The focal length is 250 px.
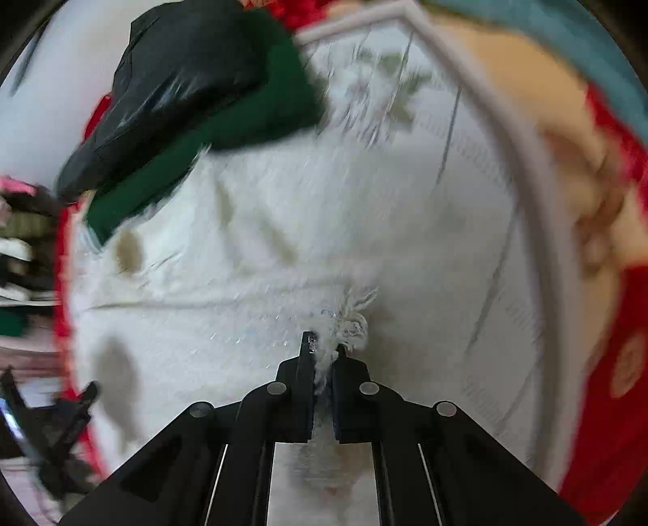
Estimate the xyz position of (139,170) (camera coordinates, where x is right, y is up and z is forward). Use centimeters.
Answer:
(-13.2, 7.5, 13.2)

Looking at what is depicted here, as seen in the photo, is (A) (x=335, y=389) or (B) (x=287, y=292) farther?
(B) (x=287, y=292)

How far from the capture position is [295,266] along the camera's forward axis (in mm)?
123

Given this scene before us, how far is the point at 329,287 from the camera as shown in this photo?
0.382 ft

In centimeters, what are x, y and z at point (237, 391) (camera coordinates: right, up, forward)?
(-4.7, -6.5, 12.3)

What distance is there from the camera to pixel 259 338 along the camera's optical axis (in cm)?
12.3

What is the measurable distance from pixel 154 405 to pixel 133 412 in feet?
0.175

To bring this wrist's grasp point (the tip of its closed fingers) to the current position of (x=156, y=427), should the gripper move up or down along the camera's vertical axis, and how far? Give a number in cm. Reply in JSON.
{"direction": "down", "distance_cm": 8.9}

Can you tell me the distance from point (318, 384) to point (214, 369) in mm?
69

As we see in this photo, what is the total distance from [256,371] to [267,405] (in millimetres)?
54

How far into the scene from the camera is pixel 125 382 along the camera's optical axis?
0.156 meters

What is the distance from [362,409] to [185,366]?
119mm

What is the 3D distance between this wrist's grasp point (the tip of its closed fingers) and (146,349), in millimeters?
135

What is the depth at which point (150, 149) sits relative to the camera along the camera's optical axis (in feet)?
0.402

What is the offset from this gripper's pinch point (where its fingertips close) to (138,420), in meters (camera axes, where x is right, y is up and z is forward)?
(-0.170, -0.098, 0.023)

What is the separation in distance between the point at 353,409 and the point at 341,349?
31 mm

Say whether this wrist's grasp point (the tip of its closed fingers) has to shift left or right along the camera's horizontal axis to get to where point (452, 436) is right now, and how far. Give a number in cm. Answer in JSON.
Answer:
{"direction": "right", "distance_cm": 3.7}

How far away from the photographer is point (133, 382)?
151mm

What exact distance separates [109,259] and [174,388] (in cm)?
13.7

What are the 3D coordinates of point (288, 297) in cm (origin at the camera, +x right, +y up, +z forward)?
(-1.6, -1.1, 12.1)

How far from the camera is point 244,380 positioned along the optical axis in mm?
123

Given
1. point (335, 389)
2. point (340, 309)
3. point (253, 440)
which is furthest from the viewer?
point (340, 309)

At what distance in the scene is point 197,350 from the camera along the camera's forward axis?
13.4 centimetres

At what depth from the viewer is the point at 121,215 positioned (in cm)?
15.8

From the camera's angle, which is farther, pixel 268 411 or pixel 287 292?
pixel 287 292

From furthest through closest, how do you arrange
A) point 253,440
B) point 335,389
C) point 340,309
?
point 340,309, point 335,389, point 253,440

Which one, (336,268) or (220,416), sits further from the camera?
(336,268)
